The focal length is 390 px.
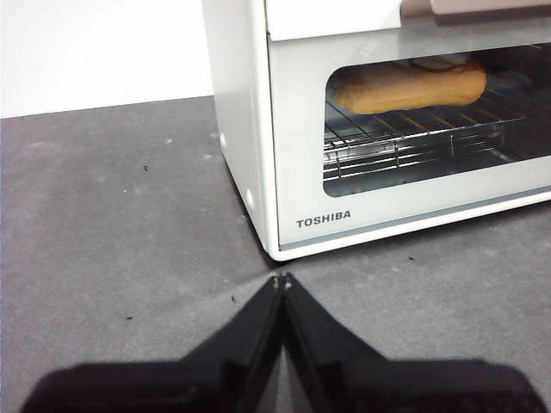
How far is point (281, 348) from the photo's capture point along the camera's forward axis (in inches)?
4.54

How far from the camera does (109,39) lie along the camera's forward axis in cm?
62.4

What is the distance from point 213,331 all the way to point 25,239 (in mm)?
214

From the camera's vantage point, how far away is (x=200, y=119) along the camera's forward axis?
23.74 inches

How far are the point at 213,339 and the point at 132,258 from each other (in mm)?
262

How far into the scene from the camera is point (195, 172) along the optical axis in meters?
0.454

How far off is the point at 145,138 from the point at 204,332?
364 millimetres

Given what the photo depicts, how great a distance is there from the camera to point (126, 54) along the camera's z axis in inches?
25.24

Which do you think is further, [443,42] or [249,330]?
[443,42]

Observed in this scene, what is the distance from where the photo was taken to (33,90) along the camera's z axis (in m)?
0.637

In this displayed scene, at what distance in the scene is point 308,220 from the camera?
27.0 centimetres

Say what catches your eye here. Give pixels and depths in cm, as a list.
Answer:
- corn (410, 87): 33.2 cm

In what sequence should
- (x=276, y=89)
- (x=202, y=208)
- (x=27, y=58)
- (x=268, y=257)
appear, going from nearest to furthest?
(x=276, y=89) → (x=268, y=257) → (x=202, y=208) → (x=27, y=58)

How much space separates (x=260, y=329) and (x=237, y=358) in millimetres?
13

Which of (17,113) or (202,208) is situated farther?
(17,113)

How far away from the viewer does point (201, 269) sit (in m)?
0.311

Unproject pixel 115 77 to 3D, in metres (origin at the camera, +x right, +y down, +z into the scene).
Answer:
(-0.277, -0.217, 0.656)

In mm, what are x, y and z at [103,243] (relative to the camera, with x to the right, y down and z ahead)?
(-157, 32, 345)
